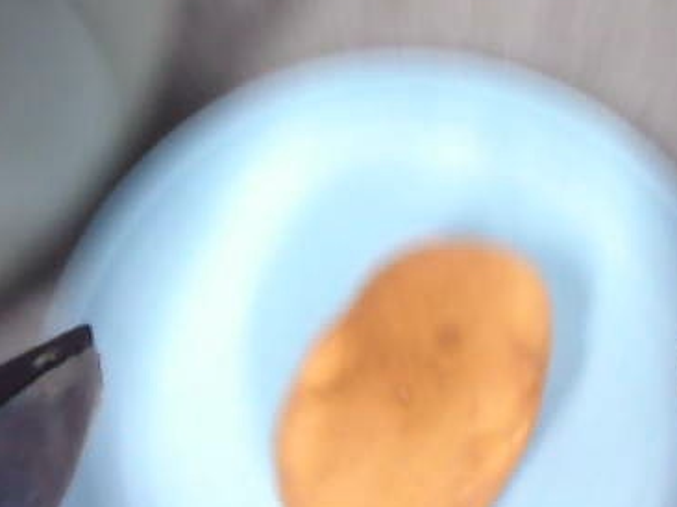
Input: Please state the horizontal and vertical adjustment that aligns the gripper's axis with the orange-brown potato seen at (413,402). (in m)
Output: To center the orange-brown potato seen at (413,402) on the tool axis, the gripper moves 0.005 metres to the right and 0.044 metres down.
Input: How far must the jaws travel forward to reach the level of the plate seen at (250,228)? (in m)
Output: 0.128 metres from the fingertips.
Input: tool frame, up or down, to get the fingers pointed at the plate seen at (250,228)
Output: To aim directly at the plate seen at (250,228), the end effector must shift, in its own frame, down.
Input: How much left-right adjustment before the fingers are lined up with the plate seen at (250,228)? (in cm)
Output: Roughly 4.5 centimetres to the left for the plate seen at (250,228).
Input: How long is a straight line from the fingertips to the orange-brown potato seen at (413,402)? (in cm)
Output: Around 6.5 centimetres, I'd say.
